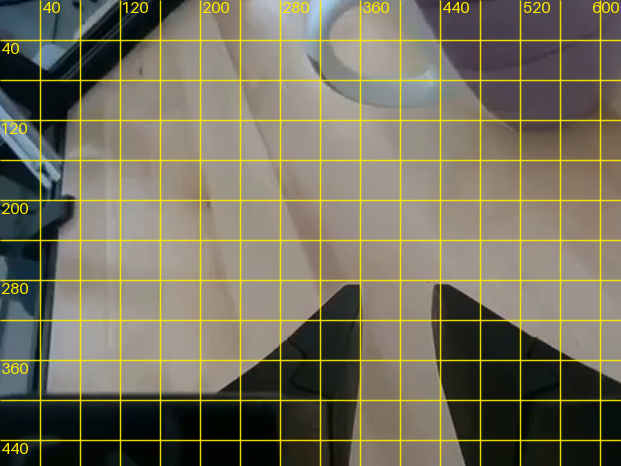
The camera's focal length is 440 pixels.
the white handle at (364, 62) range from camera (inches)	9.8
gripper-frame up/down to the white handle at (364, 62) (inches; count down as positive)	-2.2
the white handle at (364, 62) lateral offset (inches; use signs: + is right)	-0.4
